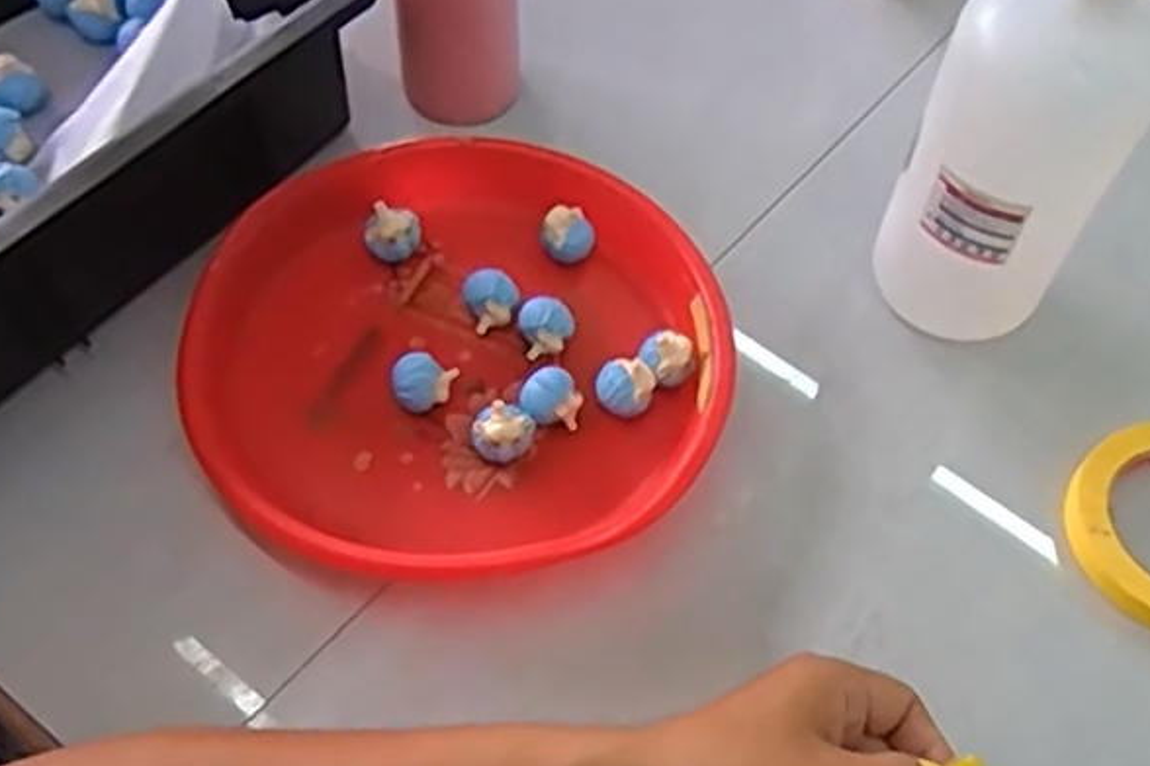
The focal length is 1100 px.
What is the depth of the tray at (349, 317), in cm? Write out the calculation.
Opposite edges: (176, 358), (737, 358)
Actual span ≈ 27.4 cm
Span in the image = 737 − 176 = 561 px
Depth = focal length × actual span ÷ span in the image = 1100 × 27.4 ÷ 561 = 53.7 cm
